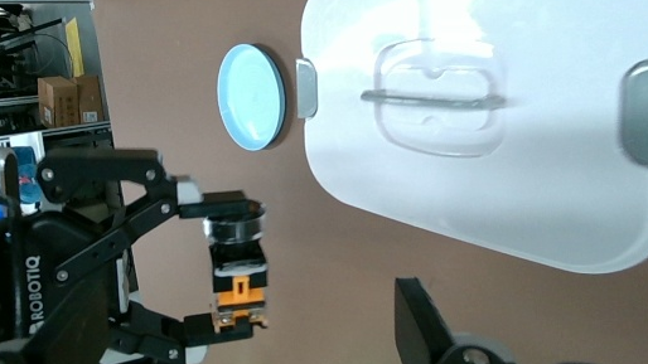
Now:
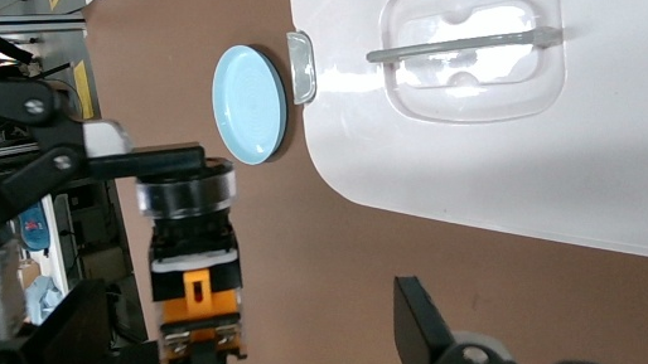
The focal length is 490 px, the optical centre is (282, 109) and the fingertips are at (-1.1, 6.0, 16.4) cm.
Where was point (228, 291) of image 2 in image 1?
[258, 288]
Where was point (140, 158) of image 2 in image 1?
[210, 206]
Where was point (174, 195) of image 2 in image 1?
[229, 230]
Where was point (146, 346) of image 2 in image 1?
[204, 317]
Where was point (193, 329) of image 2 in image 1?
[236, 309]
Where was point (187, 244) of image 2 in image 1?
[235, 259]
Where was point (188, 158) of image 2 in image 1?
[239, 206]
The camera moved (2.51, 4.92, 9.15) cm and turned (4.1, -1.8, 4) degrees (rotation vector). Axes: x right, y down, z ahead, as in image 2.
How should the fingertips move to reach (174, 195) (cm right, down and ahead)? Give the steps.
In image 1: (229, 230)
Lens distortion: small
Corrected for the turn = (229, 230) rotated by (-4.1, 1.8, -4) degrees = (254, 270)
Disparity in x = 254 − 174 = 80 px
Pixels from centre = 254 − 282 = -28 px
Depth = (focal length × move right − pixels from centre × move ahead) / disparity = (490 × 2.51 − (-28) × 9.15) / 80 = (1229.9 − (-256.2)) / 80 = 1486.1 / 80 = 18.6 cm
Right of the camera = (x − centre x) × depth / focal length = (174 − 282) × 18.6 / 490 = -4.1 cm
Down from the camera = (y − centre y) × depth / focal length = (195 − 109) × 18.6 / 490 = 3.3 cm
From the fingertips = (right, down, depth) − fingertips = (-4.1, 3.3, 18.6) − (-1.1, 6.0, 16.4) = (-3.0, -2.7, 2.2) cm
Would the fingertips close on that exact spot? no
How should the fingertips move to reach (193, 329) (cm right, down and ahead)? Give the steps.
In image 1: (236, 309)
Lens distortion: small
Corrected for the turn = (236, 309) rotated by (-4.1, 1.8, -4) degrees = (266, 353)
Disparity in x = 266 − 193 = 73 px
Pixels from centre = 266 − 282 = -16 px
Depth = (focal length × move right − pixels from centre × move ahead) / disparity = (490 × 2.51 − (-16) × 9.15) / 73 = (1229.9 − (-146.4)) / 73 = 1376.3 / 73 = 18.9 cm
Right of the camera = (x − centre x) × depth / focal length = (193 − 282) × 18.9 / 490 = -3.4 cm
Down from the camera = (y − centre y) × depth / focal length = (329 − 109) × 18.9 / 490 = 8.5 cm
From the fingertips = (right, down, depth) − fingertips = (-3.4, 8.5, 18.9) − (-1.1, 6.0, 16.4) = (-2.3, 2.5, 2.5) cm
Would the fingertips close on that exact spot? no
